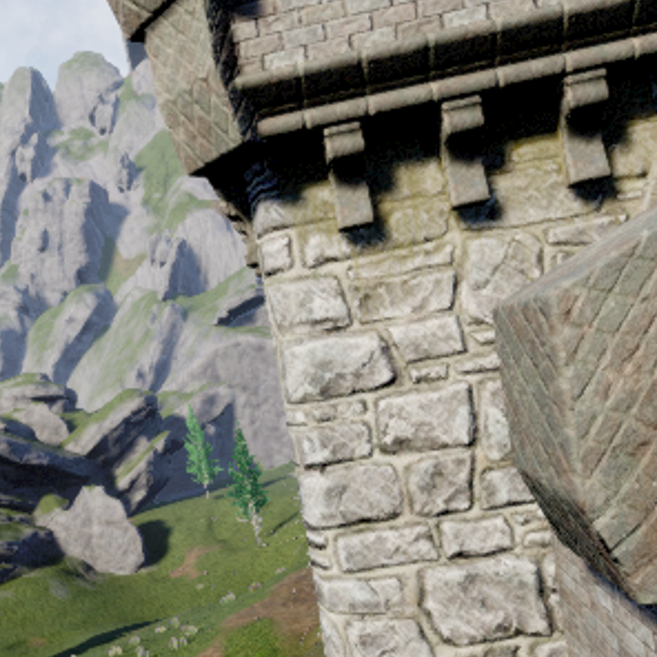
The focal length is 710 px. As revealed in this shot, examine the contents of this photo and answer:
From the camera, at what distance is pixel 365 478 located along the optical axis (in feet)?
21.7

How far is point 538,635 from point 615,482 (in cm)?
330

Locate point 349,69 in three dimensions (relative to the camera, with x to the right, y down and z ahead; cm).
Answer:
(13, -209, 627)

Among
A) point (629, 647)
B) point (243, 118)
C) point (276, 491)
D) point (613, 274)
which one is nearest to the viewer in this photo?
point (613, 274)

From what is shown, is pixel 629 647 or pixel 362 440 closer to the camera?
pixel 629 647

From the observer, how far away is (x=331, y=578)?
6662mm

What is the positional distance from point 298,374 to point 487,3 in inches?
135

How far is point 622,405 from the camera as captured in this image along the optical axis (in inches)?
158

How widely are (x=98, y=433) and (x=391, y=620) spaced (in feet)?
234

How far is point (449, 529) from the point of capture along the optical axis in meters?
6.61

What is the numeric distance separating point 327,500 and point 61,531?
213ft

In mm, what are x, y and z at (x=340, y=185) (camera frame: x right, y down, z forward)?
(65, -1233, 6615)

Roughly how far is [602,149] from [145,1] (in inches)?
164

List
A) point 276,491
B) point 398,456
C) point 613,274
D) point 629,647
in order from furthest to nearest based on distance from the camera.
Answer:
point 276,491
point 398,456
point 629,647
point 613,274

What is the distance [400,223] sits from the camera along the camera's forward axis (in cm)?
672

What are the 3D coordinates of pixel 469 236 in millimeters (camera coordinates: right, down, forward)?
(1214, -774, 6723)

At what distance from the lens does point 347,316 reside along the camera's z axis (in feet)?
21.9

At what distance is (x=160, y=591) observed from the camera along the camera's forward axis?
190ft

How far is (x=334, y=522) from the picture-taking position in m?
6.64

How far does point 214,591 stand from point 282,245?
179ft

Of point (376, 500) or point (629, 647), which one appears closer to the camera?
point (629, 647)

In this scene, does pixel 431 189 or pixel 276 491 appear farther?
pixel 276 491

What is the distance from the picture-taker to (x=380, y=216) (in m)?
6.72
